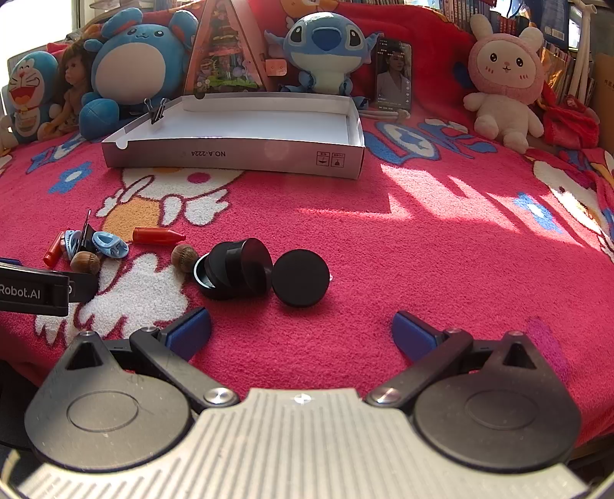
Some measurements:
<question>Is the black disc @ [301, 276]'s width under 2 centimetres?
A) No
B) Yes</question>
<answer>A) No</answer>
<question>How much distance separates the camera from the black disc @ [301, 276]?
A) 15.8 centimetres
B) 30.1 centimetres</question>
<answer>A) 15.8 centimetres</answer>
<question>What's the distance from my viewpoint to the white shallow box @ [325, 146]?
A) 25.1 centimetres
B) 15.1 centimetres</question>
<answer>A) 25.1 centimetres</answer>
